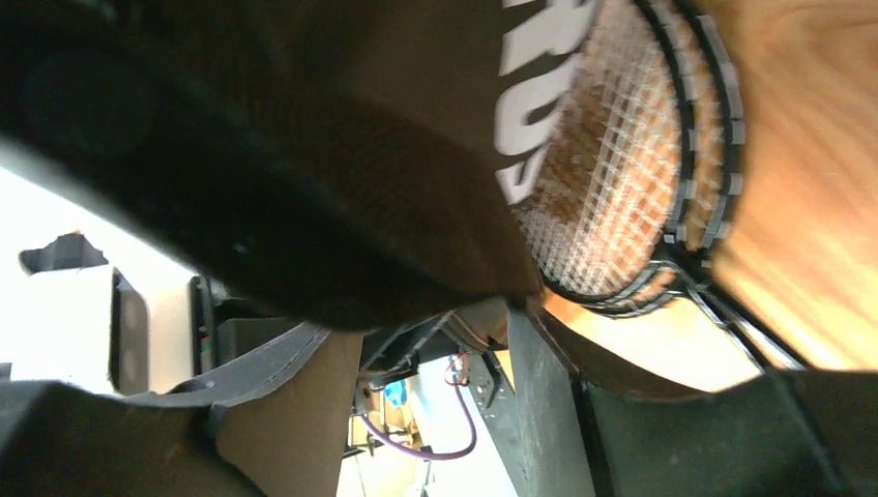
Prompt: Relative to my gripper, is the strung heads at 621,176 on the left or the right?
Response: right

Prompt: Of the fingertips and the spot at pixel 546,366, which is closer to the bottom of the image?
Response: the spot at pixel 546,366

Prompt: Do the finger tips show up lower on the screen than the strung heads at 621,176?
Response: yes

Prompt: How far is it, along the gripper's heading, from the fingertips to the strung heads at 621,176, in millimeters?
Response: 99 mm

